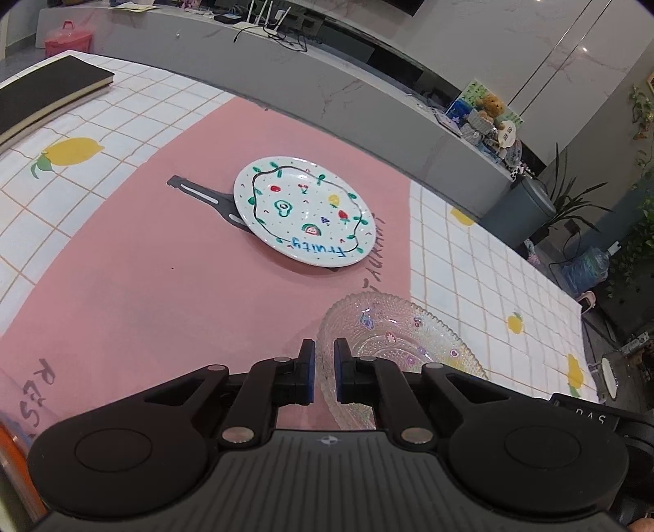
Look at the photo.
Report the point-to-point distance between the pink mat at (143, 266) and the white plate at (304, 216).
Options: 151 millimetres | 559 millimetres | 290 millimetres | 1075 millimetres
151 millimetres
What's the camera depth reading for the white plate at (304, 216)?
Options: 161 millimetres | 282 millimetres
282 millimetres
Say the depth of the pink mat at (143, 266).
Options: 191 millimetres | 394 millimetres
191 millimetres
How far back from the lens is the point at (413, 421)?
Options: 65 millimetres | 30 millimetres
65 millimetres
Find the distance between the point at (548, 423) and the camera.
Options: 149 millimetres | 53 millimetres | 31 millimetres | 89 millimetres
53 millimetres
